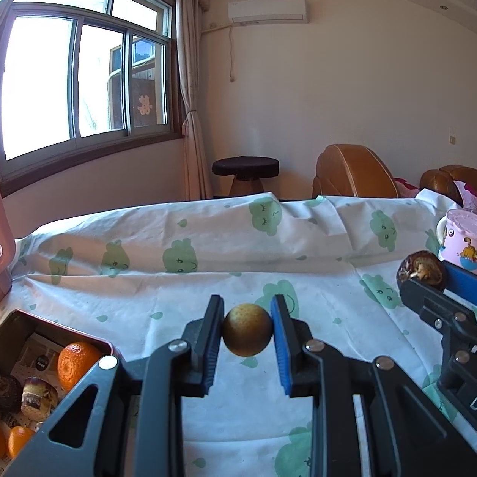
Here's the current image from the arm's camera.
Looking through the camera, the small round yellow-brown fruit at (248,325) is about one hundred one millimetres away.
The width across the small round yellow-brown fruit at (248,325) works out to twenty-four millimetres.
